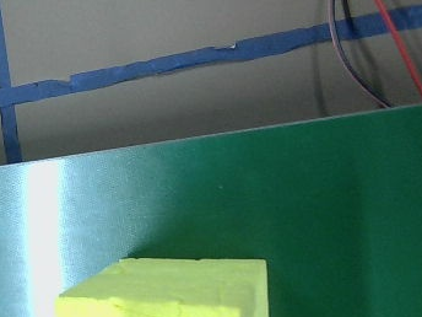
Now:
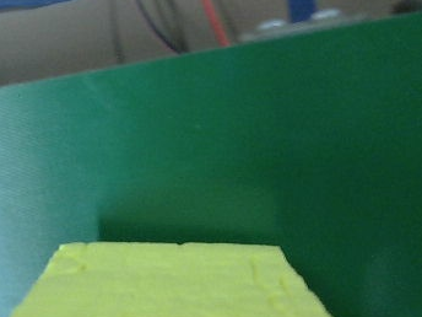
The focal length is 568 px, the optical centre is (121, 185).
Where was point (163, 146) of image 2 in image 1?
[390, 179]
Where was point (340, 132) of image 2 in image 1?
out of view
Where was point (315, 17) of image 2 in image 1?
out of view
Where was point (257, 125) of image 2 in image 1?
out of view
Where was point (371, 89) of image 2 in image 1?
out of view
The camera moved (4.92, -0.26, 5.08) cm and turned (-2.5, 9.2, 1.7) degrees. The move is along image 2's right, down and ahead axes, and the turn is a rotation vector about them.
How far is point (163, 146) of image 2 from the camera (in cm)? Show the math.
In image 1: (390, 179)
Lens distortion: small
Corrected for the turn = (390, 179) rotated by (2.5, -9.2, -1.7) degrees = (285, 149)
Shift in x = 285 - 163 = 122 px
Pixels from centre = 285 - 121 = 164 px
Depth = (focal length · move right - pixels from centre · move ahead) / shift = (568 · 4.92 - 164 · 5.08) / 122 = (2794.56 - 833.12) / 122 = 1961.44 / 122 = 16.1 cm
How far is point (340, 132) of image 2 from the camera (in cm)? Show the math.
In image 1: out of view, so can't triangulate
Depth by eye ≈ 15.0 cm
